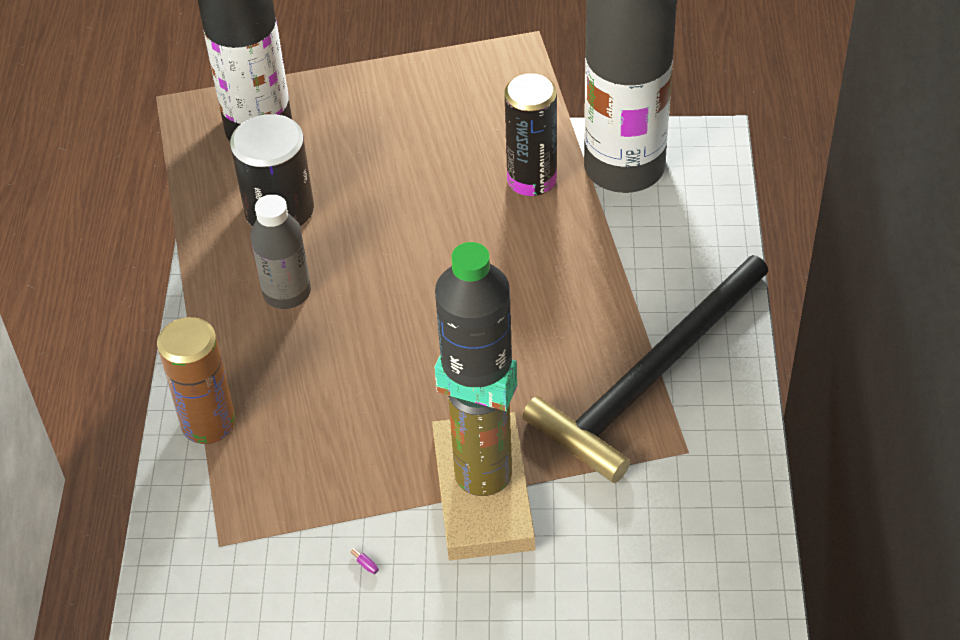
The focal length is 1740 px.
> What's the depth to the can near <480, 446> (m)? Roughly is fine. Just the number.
1.5
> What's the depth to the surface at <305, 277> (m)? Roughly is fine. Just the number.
1.7
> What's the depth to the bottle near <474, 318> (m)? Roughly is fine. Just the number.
1.4
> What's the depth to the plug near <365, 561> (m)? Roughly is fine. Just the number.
1.6
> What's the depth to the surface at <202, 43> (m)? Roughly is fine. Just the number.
3.1
